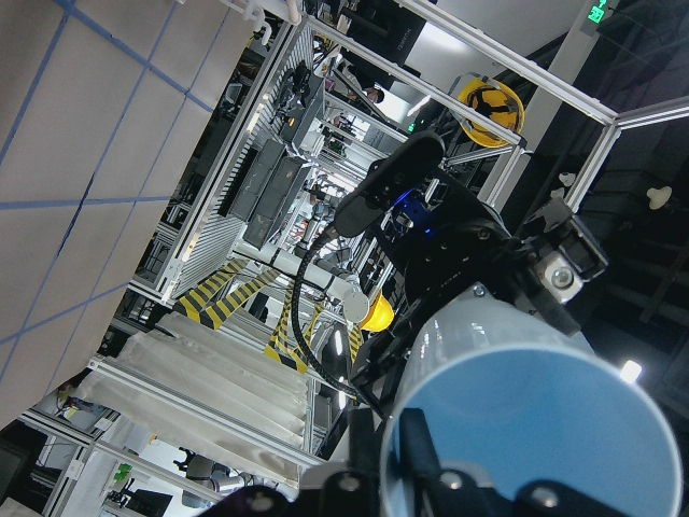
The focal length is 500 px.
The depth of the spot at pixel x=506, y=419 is 20 cm.
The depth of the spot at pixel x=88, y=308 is 109 cm.
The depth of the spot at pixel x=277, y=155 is 222 cm.
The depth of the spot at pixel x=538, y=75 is 125 cm.
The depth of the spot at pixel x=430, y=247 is 30 cm.
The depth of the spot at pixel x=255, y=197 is 220 cm.
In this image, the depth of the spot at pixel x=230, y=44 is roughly 110 cm.
